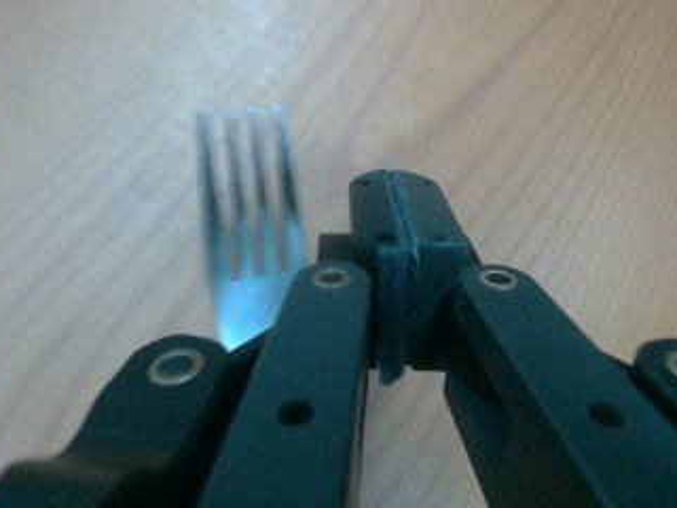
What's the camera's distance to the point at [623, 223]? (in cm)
15 cm from the camera.
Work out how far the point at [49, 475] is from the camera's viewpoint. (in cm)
I'd say 4 cm.
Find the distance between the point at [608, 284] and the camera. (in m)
Looks like 0.14 m.
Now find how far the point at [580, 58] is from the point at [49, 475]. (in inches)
Just about 7 in.
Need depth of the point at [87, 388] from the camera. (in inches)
I'd estimate 4 in.
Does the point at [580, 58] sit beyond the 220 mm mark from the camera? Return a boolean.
False
